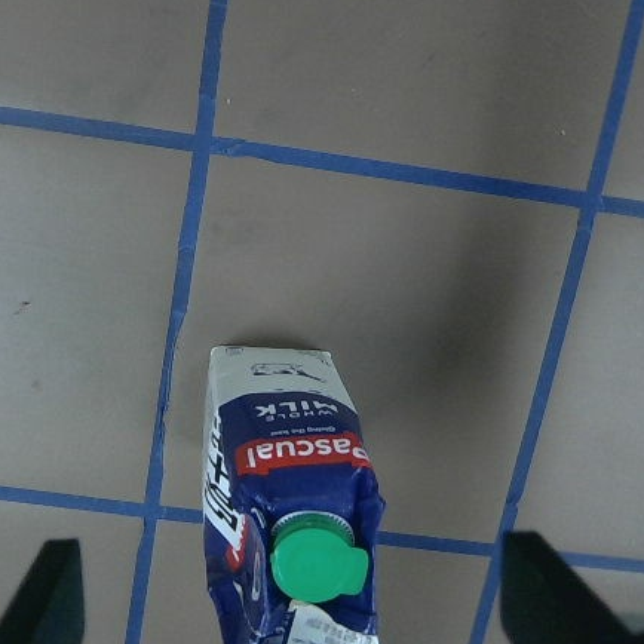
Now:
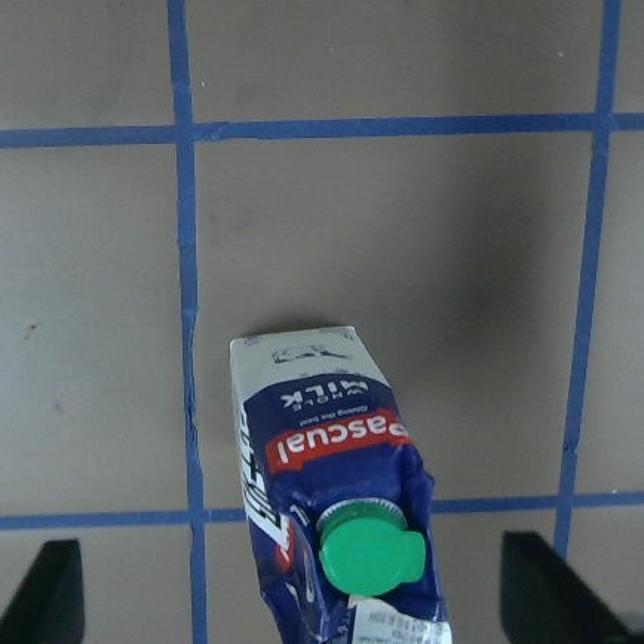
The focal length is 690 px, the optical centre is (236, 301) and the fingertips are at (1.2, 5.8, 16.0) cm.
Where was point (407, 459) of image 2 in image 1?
[364, 481]
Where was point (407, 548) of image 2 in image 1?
[351, 562]
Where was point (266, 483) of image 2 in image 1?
[231, 483]
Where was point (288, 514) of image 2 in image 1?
[248, 515]
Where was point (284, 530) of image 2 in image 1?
[238, 532]
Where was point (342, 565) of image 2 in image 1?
[289, 570]
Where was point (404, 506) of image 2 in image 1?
[354, 525]
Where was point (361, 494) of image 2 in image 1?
[317, 507]
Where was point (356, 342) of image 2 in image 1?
[331, 367]
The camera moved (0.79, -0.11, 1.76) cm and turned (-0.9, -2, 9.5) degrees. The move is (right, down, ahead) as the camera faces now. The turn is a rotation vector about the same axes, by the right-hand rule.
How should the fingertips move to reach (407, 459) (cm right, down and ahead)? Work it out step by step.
Same point in image 1: (364, 481)
Lens distortion: small
Corrected for the turn = (364, 481) rotated by (0.9, 2, -9.5) degrees = (416, 445)
Shift in y = 445 - 459 = -14 px
Pixels from centre = 445 - 301 = 144 px
Depth = (focal length · move down - pixels from centre · move ahead) / shift = (690 · (-0.11) - 144 · 1.76) / (-14) = (-75.9 - 253.44) / (-14) = -329.34 / (-14) = 23.5 cm
Right of the camera = (x - centre x) · depth / focal length = (407 - 236) · 23.5 / 690 = 5.8 cm
Down from the camera = (y - centre y) · depth / focal length = (459 - 301) · 23.5 / 690 = 5.4 cm
Offset = (right, down, depth) - fingertips = (5.8, 5.4, 23.5) - (1.2, 5.8, 16.0) = (4.6, -0.4, 7.5) cm
Between the fingers? no
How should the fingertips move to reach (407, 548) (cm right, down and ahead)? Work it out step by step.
Same point in image 1: (351, 562)
Lens distortion: small
Corrected for the turn = (351, 562) rotated by (0.9, 2, -9.5) degrees = (416, 527)
Shift in y = 527 - 548 = -21 px
Pixels from centre = 527 - 301 = 226 px
Depth = (focal length · move down - pixels from centre · move ahead) / shift = (690 · (-0.11) - 226 · 1.76) / (-21) = (-75.9 - 397.76) / (-21) = -473.66 / (-21) = 22.6 cm
Right of the camera = (x - centre x) · depth / focal length = (407 - 236) · 22.6 / 690 = 5.6 cm
Down from the camera = (y - centre y) · depth / focal length = (548 - 301) · 22.6 / 690 = 8.1 cm
Offset = (right, down, depth) - fingertips = (5.6, 8.1, 22.6) - (1.2, 5.8, 16.0) = (4.4, 2.3, 6.6) cm
Between the fingers? no
